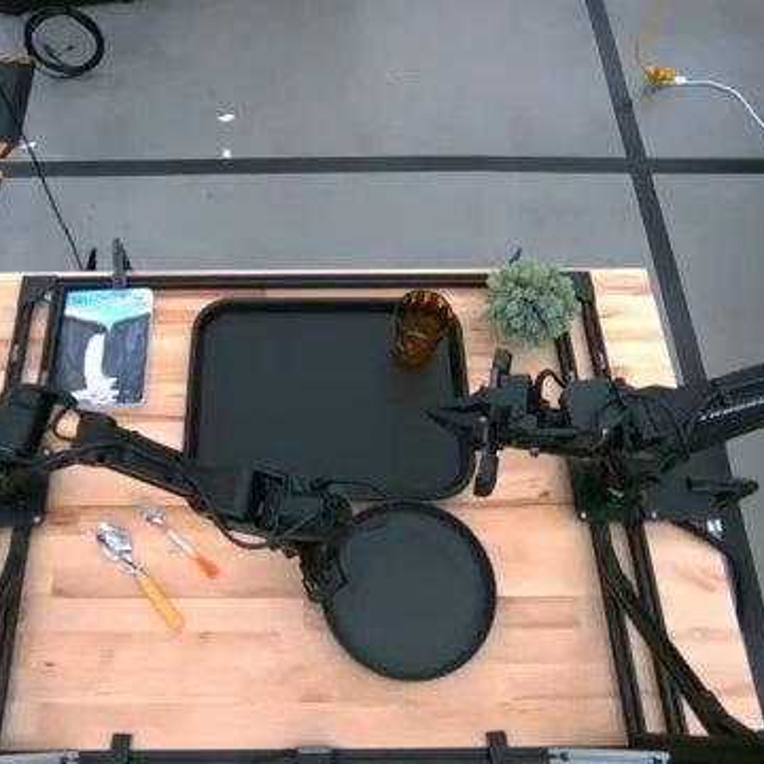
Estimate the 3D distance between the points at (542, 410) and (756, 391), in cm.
22.7
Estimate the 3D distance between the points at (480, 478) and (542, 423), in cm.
10.1
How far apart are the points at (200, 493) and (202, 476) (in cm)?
1.9
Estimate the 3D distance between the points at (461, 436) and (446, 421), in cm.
3.0
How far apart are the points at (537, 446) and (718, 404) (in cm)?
19.9
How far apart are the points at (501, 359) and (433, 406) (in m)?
0.100
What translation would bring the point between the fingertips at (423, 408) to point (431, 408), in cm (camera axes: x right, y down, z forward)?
0.9, 0.0, -1.0
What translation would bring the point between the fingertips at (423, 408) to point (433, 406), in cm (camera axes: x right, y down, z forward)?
1.1, -0.3, -0.9
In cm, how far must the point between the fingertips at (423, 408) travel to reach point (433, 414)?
1.8
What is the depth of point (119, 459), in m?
0.700
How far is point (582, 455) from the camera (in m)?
0.783
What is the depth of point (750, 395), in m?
0.744
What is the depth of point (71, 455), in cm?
68.3
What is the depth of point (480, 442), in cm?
80.0
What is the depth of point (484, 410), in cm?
82.5
